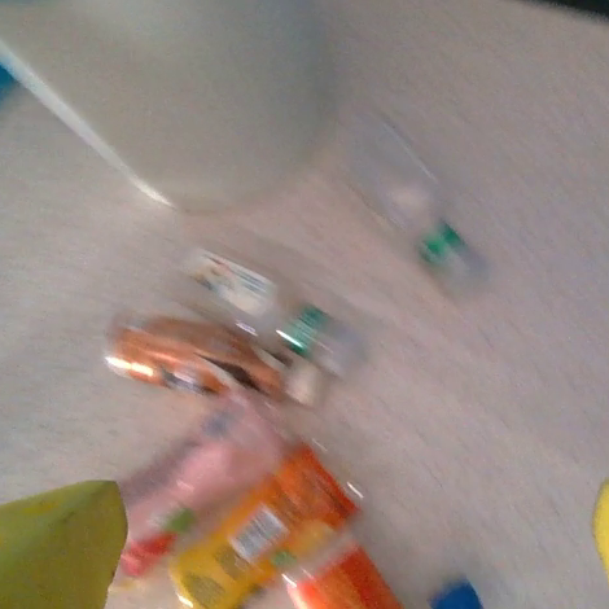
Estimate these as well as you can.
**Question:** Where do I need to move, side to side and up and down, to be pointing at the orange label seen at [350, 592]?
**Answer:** left by 0.2 cm, down by 21.7 cm

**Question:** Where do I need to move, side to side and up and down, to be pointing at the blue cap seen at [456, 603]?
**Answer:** right by 6.5 cm, down by 23.1 cm

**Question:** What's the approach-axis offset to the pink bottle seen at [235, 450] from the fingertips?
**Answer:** 19.8 cm

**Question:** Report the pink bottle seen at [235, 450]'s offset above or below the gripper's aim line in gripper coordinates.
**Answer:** down by 16.0 cm

